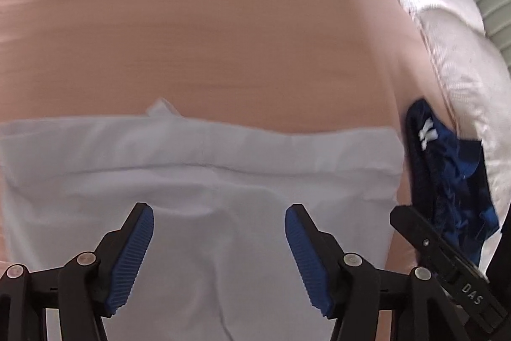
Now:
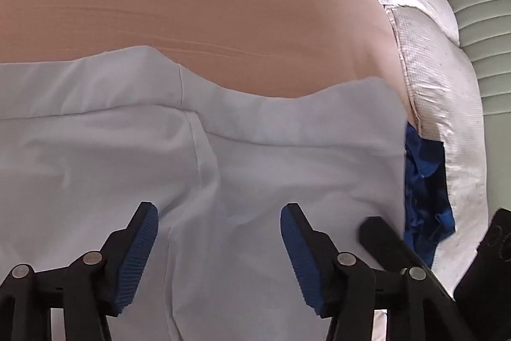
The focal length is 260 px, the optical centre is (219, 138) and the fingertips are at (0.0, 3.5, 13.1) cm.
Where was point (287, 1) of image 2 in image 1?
[319, 27]
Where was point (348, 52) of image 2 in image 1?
[383, 68]
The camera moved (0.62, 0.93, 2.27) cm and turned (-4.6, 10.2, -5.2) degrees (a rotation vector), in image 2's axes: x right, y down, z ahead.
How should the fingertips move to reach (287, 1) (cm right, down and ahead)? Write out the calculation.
Match in image 1: (319, 27)
Lens distortion: too large to triangulate
Depth: about 25.0 cm
Right of the camera: about 7.5 cm
Down from the camera: about -15.0 cm
From the fingertips = (right, down, depth) - fingertips = (7.5, -15.0, 25.0) - (0.0, 3.5, 13.1) = (7.5, -18.5, 11.9) cm
Between the fingers? no
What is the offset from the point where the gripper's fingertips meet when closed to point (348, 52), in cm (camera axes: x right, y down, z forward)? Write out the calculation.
Match in image 1: (383, 68)
Lens distortion: too large to triangulate
Depth: about 28.7 cm
Right of the camera: about 16.3 cm
Down from the camera: about -10.9 cm
From the fingertips = (right, down, depth) - fingertips = (16.3, -10.9, 28.7) - (0.0, 3.5, 13.1) = (16.3, -14.4, 15.6) cm
Between the fingers? no
